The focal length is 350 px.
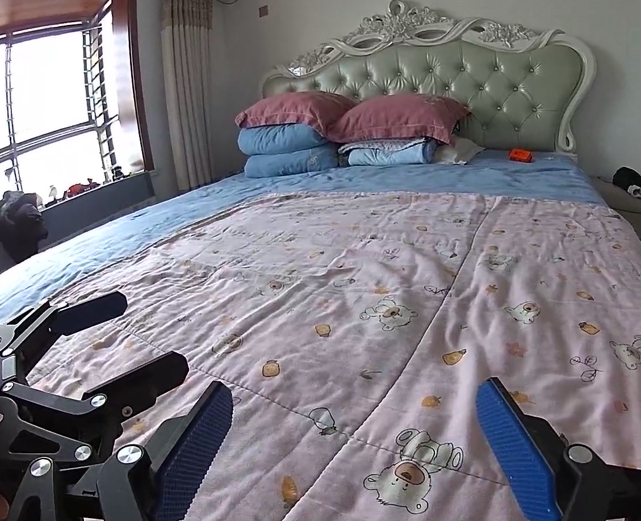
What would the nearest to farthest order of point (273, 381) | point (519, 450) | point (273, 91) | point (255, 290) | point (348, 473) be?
point (519, 450)
point (348, 473)
point (273, 381)
point (255, 290)
point (273, 91)

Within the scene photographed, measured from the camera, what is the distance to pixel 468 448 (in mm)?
172

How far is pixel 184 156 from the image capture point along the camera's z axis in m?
2.169

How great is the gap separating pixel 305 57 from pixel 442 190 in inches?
67.75

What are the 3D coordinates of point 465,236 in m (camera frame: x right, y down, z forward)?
(0.224, -0.040, 0.510)

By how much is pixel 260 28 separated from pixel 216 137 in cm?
92.1

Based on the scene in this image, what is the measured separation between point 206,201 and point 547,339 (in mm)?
1407

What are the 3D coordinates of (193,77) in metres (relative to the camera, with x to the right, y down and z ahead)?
(-0.911, -1.301, 2.114)

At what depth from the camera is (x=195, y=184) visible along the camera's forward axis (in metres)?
2.262

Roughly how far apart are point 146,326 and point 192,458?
36.5 centimetres

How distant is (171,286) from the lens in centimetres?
51.5

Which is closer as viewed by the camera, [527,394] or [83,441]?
[83,441]

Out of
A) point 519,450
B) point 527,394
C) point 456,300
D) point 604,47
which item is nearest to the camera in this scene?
point 519,450

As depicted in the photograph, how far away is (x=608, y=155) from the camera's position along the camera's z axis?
134.2 centimetres

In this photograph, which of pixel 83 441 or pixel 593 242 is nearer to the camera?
pixel 83 441

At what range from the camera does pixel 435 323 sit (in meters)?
0.309

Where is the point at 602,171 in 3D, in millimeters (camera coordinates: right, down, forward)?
(1499, -532, 1392)

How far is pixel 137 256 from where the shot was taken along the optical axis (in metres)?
0.722

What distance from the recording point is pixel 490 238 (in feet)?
1.600

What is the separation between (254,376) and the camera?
0.902ft

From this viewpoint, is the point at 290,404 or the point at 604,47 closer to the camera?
the point at 290,404

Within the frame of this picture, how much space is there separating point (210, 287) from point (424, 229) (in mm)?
351

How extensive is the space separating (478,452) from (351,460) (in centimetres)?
7.7
